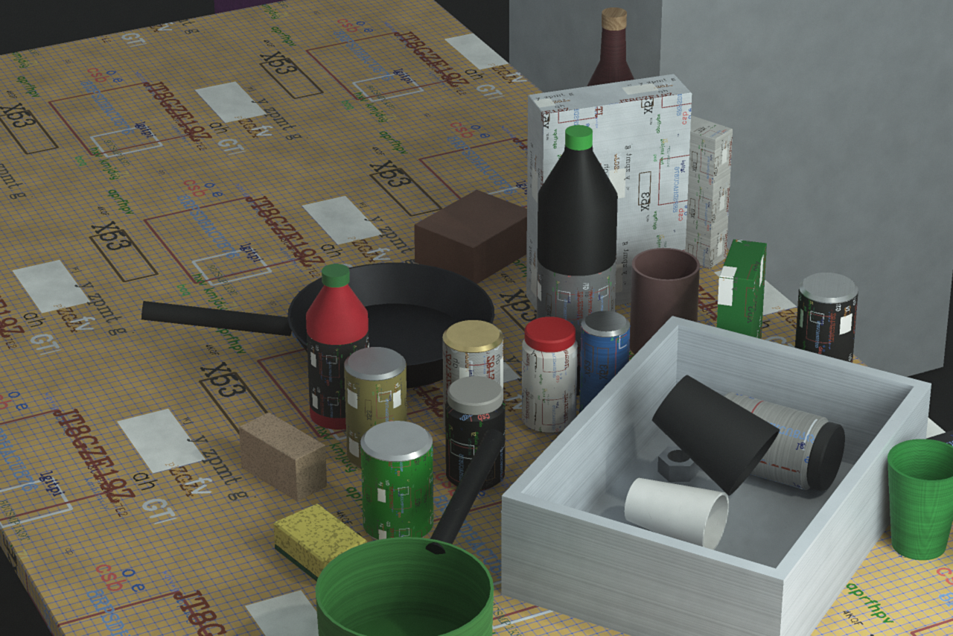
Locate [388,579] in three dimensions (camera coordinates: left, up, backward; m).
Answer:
(0.087, -0.257, -2.646)

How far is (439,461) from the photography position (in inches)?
114.90

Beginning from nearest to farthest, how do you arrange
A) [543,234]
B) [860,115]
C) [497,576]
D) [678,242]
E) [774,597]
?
1. [774,597]
2. [497,576]
3. [543,234]
4. [678,242]
5. [860,115]

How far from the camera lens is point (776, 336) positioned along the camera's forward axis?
10.321ft

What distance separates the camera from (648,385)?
2898 mm

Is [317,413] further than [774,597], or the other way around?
[317,413]

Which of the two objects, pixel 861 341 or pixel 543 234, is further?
pixel 861 341

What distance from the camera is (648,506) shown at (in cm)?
275.5

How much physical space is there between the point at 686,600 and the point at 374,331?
27.41 inches

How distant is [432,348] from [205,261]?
0.36 metres

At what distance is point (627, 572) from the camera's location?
8.570 feet

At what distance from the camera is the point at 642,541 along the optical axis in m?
2.58

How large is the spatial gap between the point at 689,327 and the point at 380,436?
1.273 feet

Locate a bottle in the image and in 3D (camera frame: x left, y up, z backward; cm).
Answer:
(333, 345), at (15.6, -3.0, -291.9)

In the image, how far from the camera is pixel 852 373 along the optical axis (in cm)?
285.2

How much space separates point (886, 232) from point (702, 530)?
1.90 m

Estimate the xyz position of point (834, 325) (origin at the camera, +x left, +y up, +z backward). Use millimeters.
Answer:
(-400, -9, -2993)

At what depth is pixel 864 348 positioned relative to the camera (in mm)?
4631
